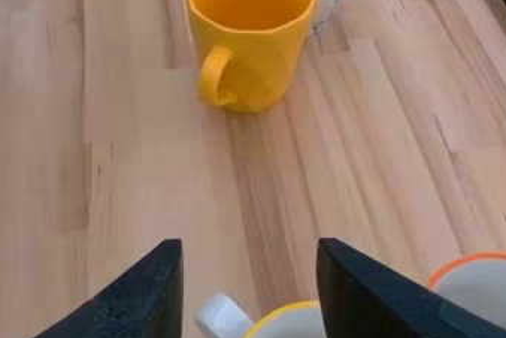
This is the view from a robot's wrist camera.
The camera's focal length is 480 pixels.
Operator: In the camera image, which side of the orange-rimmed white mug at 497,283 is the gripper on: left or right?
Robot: Left.
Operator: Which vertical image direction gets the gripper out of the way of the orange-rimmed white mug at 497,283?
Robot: Up.
